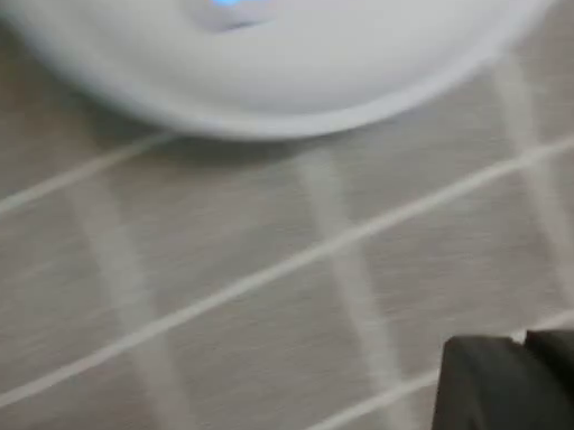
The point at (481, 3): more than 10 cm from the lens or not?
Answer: Yes.
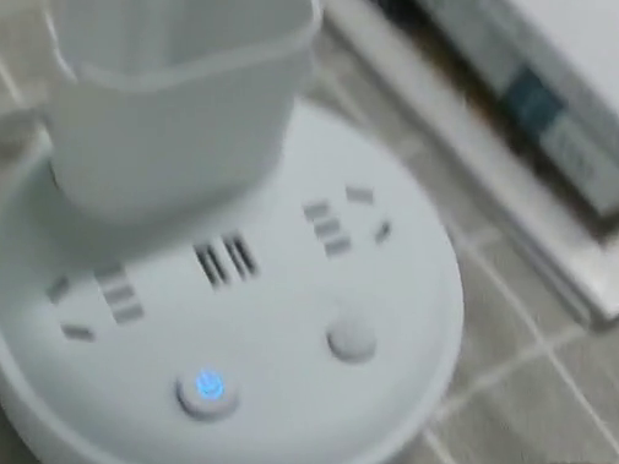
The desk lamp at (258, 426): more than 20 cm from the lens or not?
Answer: Yes.
